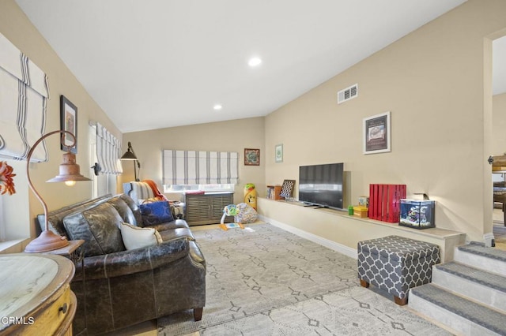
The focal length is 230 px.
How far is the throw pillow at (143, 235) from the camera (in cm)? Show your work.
Edges: (121, 236), (161, 237)
Actual span ≈ 31.9 cm
Span in pixels = √((161 - 121)² + (237 - 236)²) = 40 px
Depth = focal length · actual span / span in pixels = 230 · 31.9 / 40 = 183.4 cm
